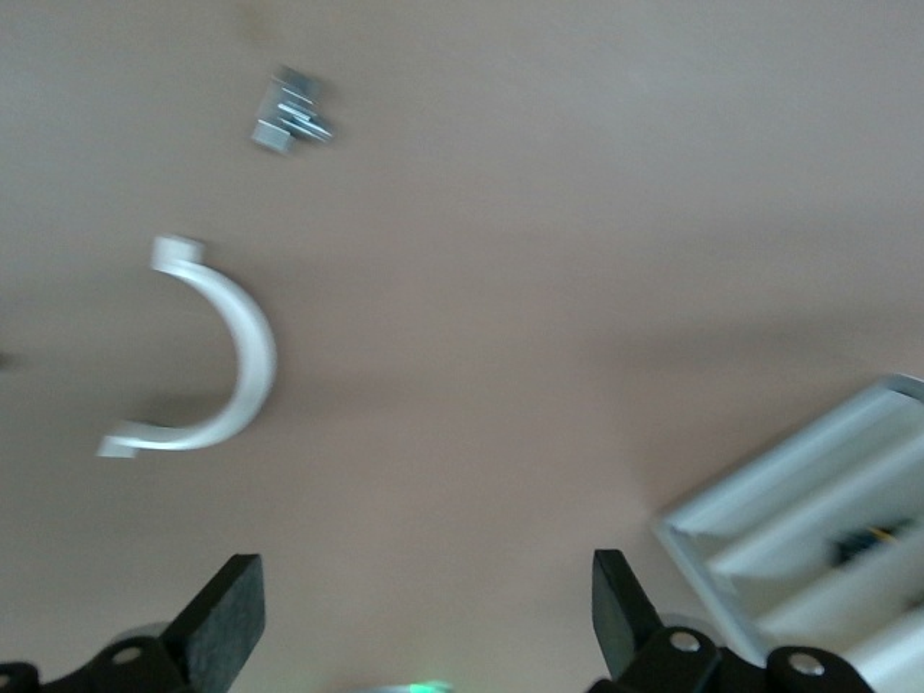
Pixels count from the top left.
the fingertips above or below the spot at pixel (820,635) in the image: above
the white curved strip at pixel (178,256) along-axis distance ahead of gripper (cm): 27.9
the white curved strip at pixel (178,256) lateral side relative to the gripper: left
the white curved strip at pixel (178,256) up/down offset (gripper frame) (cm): 11.3 up
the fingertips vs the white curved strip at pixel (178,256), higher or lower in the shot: lower
